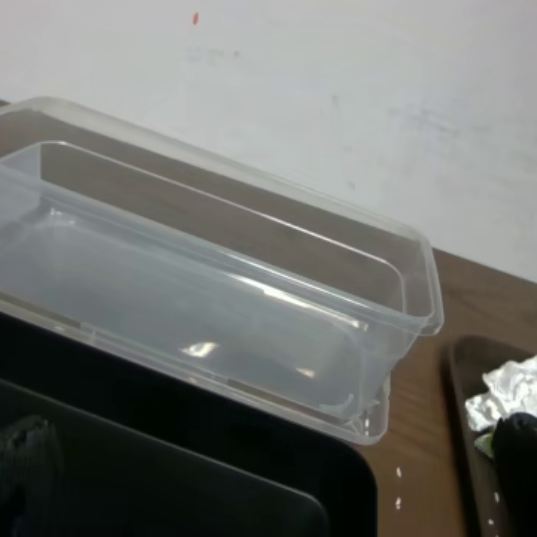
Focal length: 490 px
In the approach direction, what's the distance between the fingertips and the black tray at (187, 464)? Measure in centimetres. 12.3 cm.
on the wrist cam picture how far up or down is the black tray at (187, 464) from where the fingers aim
Measure in centimetres. Down: 14.4 cm.
Horizontal alignment with the black tray at (187, 464) requires moving which way, left or right? Left.
